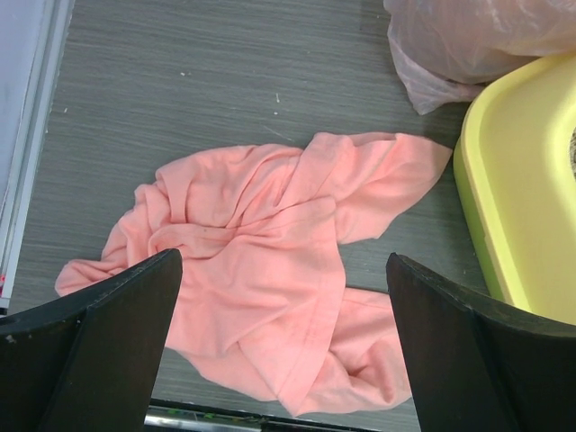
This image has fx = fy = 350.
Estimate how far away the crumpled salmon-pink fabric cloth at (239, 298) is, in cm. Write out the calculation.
Actual span ≈ 24.2 cm
Edges: (225, 386), (265, 145)
Span in the image = √((265 - 225)² + (386 - 145)²) = 244 px
Distance = focal length · actual span / span in the image = 350 · 24.2 / 244 = 34.7 cm
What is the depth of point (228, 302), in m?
0.327
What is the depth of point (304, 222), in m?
0.330
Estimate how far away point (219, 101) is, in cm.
38.6
